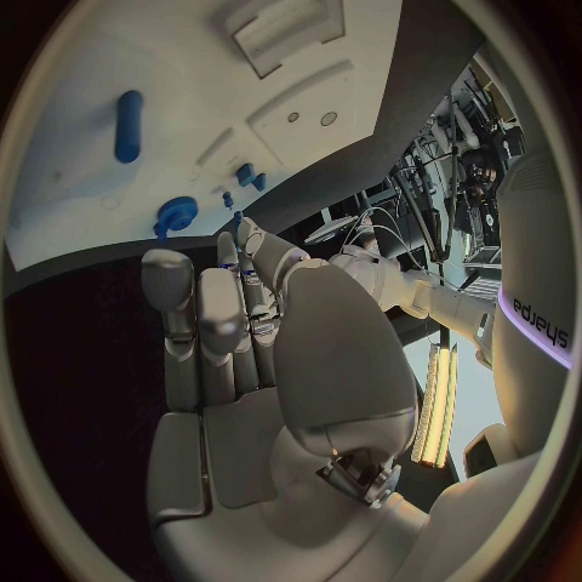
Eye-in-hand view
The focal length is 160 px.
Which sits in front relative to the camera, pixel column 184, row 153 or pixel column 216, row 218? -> I'd say pixel column 184, row 153.
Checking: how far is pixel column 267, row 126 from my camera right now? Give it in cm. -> 14.0 cm or so.
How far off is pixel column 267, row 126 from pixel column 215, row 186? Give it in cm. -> It comes to 10.8 cm.
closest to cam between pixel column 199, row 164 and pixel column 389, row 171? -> That's pixel column 199, row 164.
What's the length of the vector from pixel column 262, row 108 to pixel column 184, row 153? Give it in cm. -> About 8.6 cm apart.
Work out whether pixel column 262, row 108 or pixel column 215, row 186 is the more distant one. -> Pixel column 215, row 186 is farther.
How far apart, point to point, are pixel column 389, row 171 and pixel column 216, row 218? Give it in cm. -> About 62.3 cm, straight-line.
